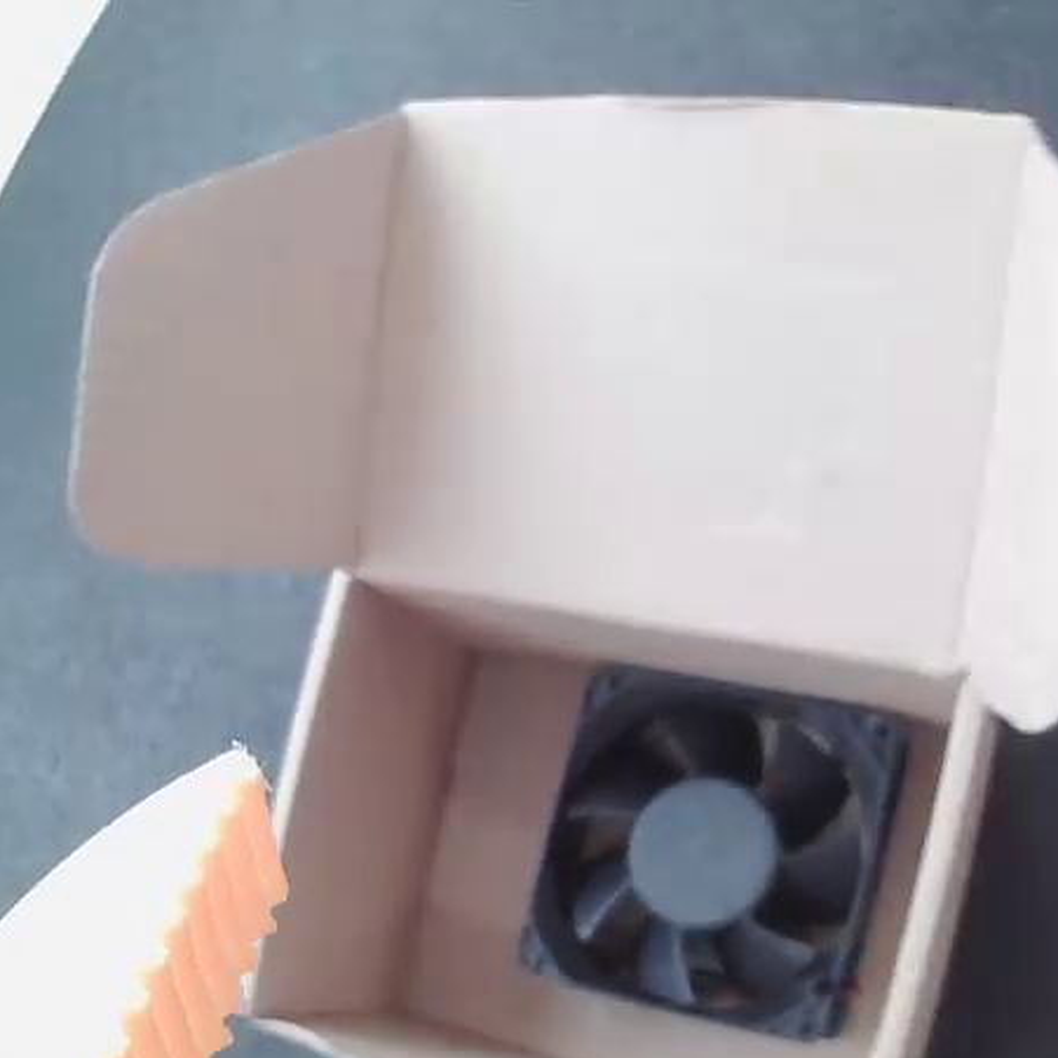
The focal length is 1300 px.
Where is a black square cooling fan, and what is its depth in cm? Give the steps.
Location: (711, 848)
Opposite edges: (556, 807), (875, 886)
Apparent size = √((875 - 556)² + (886 - 807)²) = 329 px
Real size ≈ 9.4 cm
Distance = focal length · real size / apparent size = 1300 · 9.4 / 329 = 37.1 cm
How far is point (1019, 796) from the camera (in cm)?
36.9
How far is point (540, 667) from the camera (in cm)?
41.1
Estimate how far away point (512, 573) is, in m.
0.321
